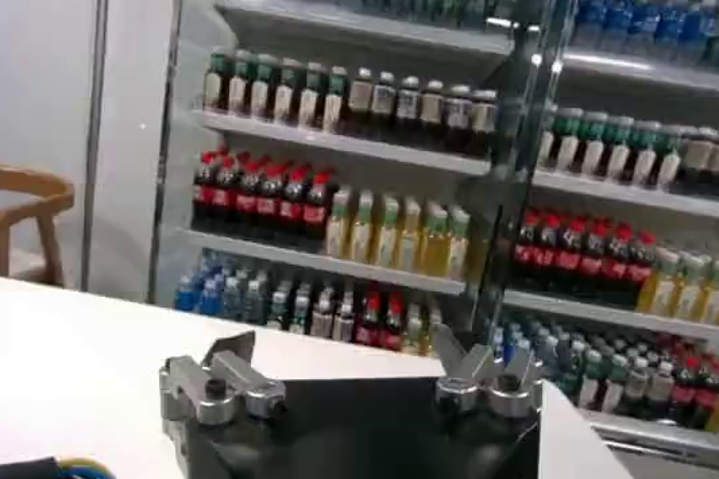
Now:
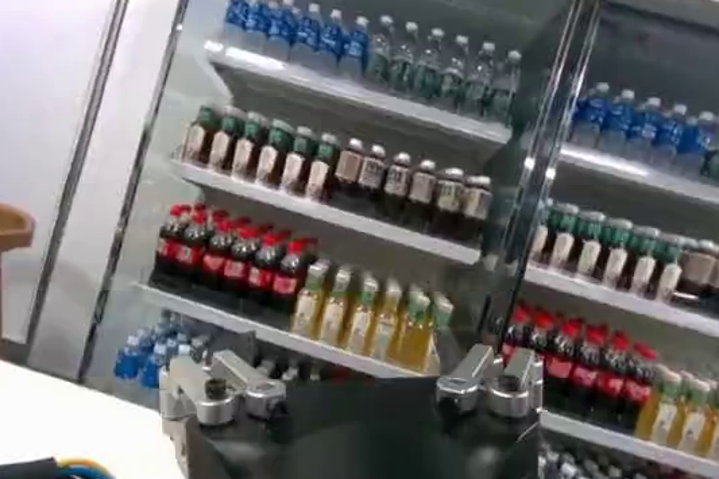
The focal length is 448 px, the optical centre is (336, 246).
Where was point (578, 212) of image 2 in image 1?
[581, 114]
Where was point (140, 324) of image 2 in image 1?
[189, 264]
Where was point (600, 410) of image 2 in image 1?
[606, 292]
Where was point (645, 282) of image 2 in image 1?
[646, 174]
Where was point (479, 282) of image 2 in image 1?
[491, 190]
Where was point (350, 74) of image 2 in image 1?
[352, 3]
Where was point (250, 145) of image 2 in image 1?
[265, 86]
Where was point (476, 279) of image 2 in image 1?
[488, 188]
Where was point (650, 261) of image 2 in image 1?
[651, 153]
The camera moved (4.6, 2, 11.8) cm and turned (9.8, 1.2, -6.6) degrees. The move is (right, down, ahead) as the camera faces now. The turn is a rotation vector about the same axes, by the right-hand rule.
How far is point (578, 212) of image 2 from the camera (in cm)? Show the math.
Same point in image 1: (581, 114)
Lens distortion: small
With the camera's turn undone = (581, 114) rotated by (-9.8, -1.2, 6.6) degrees = (571, 222)
Parallax in y = 222 − 212 = 10 px
Pixels from centre = 222 − 246 = -24 px
Depth = (focal length × move down − pixels from centre × move ahead) ÷ parallax = (448 × 2 − (-24) × 11.8) ÷ 10 = (896 − (-283.2)) ÷ 10 = 1179.2 ÷ 10 = 117.9 cm
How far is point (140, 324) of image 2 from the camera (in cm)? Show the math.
Same point in image 1: (189, 264)
Lens distortion: small
With the camera's turn undone = (189, 264) rotated by (-9.8, -1.2, 6.6) degrees = (170, 324)
Parallax in x = 170 − 140 = 30 px
Pixels from centre = 170 − 336 = -166 px
Depth = (focal length × move right − pixels from centre × move ahead) ÷ parallax = (448 × 4.6 − (-166) × 11.8) ÷ 30 = (2060.8 − (-1958.8)) ÷ 30 = 4019.6 ÷ 30 = 134.0 cm
